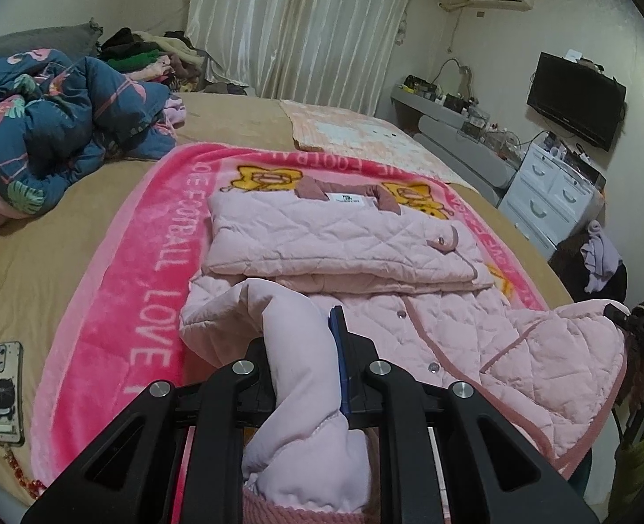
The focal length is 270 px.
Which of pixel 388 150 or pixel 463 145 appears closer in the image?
pixel 388 150

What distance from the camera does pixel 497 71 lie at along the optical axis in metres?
1.605

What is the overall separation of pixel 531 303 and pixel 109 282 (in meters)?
0.842

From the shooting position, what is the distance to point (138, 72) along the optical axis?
3.911 feet

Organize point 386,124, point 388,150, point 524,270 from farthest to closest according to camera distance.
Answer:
point 386,124 → point 388,150 → point 524,270

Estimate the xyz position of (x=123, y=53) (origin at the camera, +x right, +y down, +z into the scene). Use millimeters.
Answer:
(-1356, -1433, 1055)

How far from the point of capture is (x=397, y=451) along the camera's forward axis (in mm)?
49

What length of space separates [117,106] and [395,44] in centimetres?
289.6

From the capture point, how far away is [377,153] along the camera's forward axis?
99.1 cm

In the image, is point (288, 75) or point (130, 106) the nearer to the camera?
point (130, 106)

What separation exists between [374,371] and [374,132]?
4.705ft

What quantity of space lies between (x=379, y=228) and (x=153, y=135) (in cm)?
69.3

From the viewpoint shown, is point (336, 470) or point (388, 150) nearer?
point (336, 470)

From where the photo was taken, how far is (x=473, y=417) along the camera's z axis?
0.056 m

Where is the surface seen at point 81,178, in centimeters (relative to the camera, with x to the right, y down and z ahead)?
(-63.6, -21.5, 48.1)

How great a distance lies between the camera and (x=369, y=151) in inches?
38.96

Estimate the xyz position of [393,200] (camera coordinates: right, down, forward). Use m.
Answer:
(0.163, -0.138, 0.593)

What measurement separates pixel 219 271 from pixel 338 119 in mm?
1339

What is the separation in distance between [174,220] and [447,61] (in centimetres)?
318.6

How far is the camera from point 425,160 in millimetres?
1119

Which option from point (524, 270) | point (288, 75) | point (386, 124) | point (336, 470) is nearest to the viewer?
point (336, 470)

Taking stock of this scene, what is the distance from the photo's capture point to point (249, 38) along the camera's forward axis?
1.860 meters

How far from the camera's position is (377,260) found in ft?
1.195
